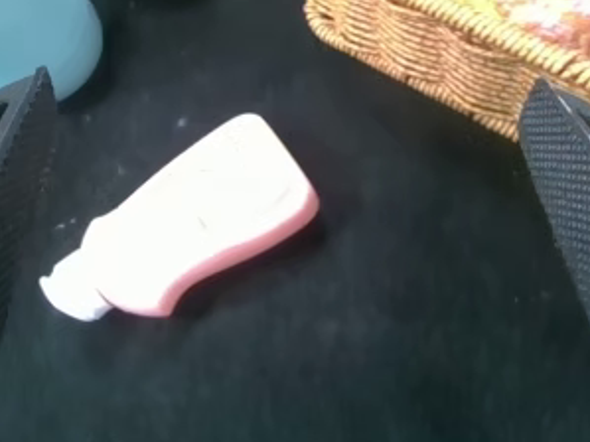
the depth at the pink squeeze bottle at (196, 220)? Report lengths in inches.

around 10.0in

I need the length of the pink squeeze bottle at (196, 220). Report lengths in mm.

around 113mm

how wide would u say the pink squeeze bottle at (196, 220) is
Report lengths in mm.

around 46mm

